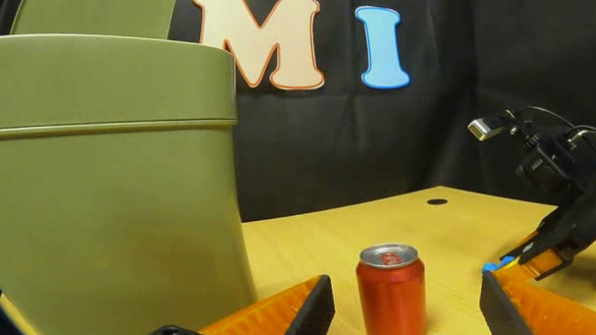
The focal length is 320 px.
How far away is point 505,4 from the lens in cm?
81.0

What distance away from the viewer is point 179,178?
5.78 inches

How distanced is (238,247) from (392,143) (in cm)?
76.2

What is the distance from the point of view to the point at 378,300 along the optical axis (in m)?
0.223

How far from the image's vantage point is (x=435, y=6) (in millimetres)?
885

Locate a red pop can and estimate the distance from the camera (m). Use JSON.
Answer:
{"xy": [391, 293], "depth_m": 0.217}

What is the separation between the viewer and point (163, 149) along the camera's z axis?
0.139m

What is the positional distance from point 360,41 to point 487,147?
0.603 metres

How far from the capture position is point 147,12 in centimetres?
27.0

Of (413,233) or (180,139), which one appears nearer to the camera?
(180,139)

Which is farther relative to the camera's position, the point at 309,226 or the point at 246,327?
the point at 309,226

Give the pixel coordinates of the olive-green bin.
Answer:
(92, 174)

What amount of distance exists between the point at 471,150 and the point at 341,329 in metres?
0.932

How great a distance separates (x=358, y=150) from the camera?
831 mm

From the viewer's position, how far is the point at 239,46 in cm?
69.1

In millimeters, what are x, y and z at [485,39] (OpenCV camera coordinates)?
(650, -530, 897)

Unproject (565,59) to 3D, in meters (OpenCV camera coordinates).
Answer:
(0.803, -0.382, 0.656)

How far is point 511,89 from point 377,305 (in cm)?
97.5

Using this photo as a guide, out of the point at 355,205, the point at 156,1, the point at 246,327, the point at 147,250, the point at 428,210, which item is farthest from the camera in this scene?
the point at 355,205
